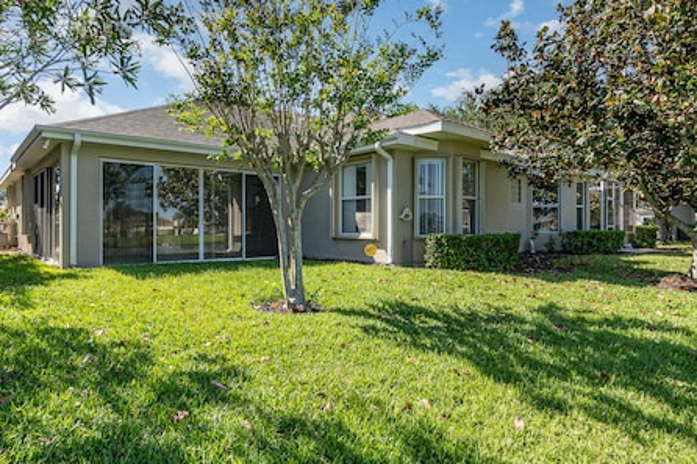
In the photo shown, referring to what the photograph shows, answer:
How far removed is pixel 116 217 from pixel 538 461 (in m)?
9.85

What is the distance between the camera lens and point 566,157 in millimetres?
8472

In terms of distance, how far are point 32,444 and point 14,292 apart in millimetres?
4926

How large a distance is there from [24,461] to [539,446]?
112 inches

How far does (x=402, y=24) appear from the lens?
5.72 m

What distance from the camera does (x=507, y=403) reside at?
3.32 meters

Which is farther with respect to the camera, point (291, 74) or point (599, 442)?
point (291, 74)

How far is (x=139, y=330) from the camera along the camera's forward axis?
4609 millimetres

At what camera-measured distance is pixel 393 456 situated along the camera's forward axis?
2.57 meters

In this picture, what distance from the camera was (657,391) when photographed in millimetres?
3678

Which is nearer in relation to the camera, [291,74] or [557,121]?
[291,74]

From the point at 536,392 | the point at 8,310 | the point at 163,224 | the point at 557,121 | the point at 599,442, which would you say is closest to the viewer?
the point at 599,442

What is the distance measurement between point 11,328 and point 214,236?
6.89 meters

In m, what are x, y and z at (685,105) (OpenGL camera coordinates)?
(4.51, 1.71, -6.36)

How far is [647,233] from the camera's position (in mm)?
19358

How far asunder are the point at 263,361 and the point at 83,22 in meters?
3.05

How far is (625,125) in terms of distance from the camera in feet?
25.1

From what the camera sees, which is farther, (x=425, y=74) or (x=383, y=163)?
(x=383, y=163)

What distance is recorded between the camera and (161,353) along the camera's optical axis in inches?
156

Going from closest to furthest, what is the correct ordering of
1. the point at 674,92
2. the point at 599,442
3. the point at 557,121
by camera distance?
the point at 599,442
the point at 674,92
the point at 557,121

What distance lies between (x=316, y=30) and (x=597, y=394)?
15.5 ft

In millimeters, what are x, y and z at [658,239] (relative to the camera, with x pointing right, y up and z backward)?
(13937, -320, -21426)

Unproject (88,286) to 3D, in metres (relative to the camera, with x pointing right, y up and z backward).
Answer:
(-4.03, -0.84, -6.90)
